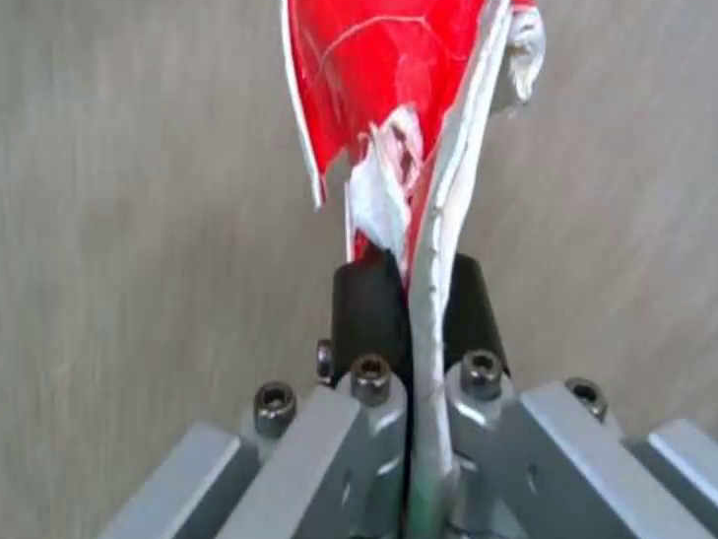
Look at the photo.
1. What's the z-distance of the spot at pixel (x=642, y=224) from the camera?
Around 284 millimetres.
2. If I drew a straight line from the spot at pixel (x=365, y=181) to the spot at pixel (x=71, y=5), how long would it be?
Around 242 millimetres.
3. What distance separates the spot at pixel (x=124, y=314) from the camera?
Around 233 millimetres.
